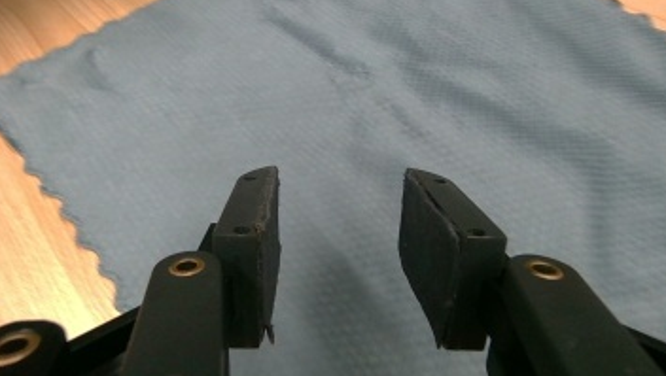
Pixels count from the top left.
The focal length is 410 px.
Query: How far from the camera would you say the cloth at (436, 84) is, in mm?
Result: 171 mm
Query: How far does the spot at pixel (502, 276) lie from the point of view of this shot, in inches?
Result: 2.8 in
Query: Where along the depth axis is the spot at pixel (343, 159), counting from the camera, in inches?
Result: 6.0 in
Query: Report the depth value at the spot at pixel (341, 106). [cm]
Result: 16.4 cm
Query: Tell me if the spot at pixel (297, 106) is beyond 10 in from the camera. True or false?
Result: False
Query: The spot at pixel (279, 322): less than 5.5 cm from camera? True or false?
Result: False
